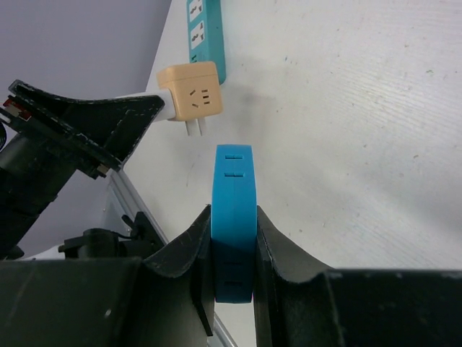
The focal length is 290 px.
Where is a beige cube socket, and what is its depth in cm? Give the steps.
Location: (193, 84)
Opposite edges: (184, 64), (195, 118)
Size in pixels = sqrt((195 - 184)**2 + (118 - 64)**2) = 55 px
True size ~ 5.6 cm
Depth = focal length * true size / size in pixels = 290 * 5.6 / 55 = 29.5 cm
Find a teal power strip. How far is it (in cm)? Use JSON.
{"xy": [204, 12], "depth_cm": 42.0}
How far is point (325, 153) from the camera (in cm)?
29.6
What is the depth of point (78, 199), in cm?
71.0
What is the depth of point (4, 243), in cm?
23.6
